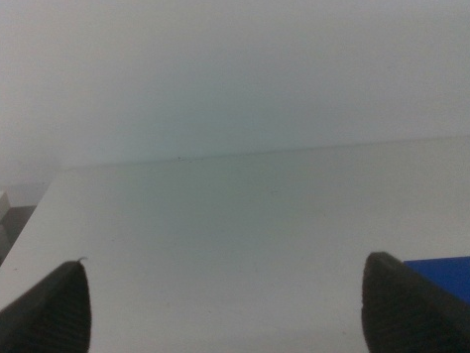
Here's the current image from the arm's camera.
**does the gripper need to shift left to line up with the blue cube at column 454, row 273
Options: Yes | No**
No

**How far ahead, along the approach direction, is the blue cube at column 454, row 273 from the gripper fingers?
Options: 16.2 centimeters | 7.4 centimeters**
16.2 centimeters

